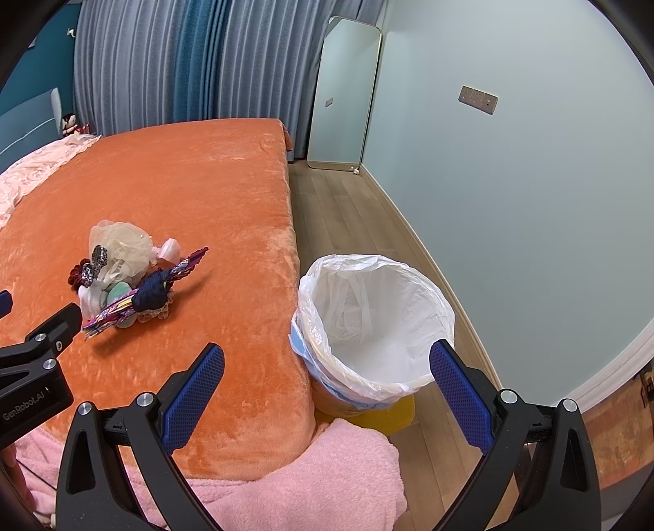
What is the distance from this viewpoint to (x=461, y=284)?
1.073m

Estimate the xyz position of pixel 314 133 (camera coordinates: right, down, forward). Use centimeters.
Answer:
(-12.0, -121.6, 195.7)

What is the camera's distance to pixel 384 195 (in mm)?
1761

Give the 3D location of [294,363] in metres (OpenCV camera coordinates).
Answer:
(-0.045, 0.121, 0.328)

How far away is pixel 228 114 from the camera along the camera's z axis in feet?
5.473

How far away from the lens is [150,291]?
29.7cm

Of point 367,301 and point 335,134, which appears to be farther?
point 335,134

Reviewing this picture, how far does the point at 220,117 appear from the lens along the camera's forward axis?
1648 millimetres

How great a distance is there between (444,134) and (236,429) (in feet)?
4.679

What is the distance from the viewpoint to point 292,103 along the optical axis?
5.614ft

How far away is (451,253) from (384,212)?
2.220 feet

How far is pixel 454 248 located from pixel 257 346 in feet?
3.543

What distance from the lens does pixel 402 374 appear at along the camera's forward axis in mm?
456

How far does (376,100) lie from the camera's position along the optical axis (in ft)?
5.727

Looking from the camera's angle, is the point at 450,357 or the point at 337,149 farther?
the point at 337,149

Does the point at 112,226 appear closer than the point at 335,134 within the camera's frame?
Yes

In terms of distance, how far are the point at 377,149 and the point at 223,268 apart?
1.830m

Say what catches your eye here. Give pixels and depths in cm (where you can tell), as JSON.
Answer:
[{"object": "trash bin", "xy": [376, 322], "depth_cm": 53.3}, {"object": "pink fleece", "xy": [310, 481], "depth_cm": 19.3}, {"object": "wooden floor", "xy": [339, 213], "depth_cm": 158.2}, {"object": "tall mirror", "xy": [348, 94]}]
